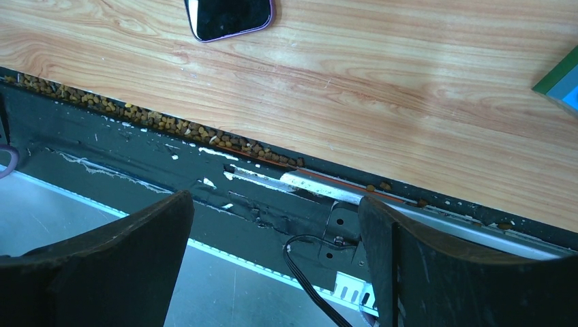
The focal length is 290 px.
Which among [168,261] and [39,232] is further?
[39,232]

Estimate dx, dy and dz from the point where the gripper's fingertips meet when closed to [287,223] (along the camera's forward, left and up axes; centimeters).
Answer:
(13.7, -0.8, -4.3)

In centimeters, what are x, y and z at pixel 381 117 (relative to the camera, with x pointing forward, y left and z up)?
(22.2, -7.2, 3.4)

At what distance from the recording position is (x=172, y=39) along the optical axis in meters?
0.252

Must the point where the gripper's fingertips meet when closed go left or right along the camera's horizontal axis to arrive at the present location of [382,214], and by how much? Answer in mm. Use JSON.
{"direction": "right", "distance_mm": 42}

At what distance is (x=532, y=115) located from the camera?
0.627 ft

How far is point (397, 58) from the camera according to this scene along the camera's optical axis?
20.4 cm

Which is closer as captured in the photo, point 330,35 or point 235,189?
point 330,35

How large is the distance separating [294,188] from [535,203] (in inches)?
7.22

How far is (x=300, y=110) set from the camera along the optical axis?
0.785 ft

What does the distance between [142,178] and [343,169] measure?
0.222m

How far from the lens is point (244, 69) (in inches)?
9.51

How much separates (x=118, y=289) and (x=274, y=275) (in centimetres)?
25.1

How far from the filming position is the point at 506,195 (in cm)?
21.4

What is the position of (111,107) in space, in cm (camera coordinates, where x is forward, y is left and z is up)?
(31.9, 19.2, 6.0)

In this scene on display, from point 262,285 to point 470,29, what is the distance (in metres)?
0.303

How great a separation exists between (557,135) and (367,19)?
0.483 ft

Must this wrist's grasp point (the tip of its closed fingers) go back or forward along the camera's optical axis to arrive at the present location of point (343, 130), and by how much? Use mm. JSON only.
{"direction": "forward", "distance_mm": 85}

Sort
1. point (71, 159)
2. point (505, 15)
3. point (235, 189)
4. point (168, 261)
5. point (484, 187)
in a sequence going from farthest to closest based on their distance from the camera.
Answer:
point (71, 159)
point (235, 189)
point (484, 187)
point (505, 15)
point (168, 261)

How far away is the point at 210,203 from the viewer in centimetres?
30.8

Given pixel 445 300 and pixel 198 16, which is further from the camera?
pixel 198 16

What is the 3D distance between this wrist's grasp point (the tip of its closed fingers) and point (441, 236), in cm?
8.1

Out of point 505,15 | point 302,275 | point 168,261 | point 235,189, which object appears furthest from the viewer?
point 235,189

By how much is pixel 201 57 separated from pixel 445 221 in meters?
0.244

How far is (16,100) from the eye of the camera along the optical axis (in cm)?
34.6

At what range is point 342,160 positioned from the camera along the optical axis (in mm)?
244

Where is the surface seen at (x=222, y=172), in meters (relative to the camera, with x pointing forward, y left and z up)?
(0.290, 0.063, -0.010)
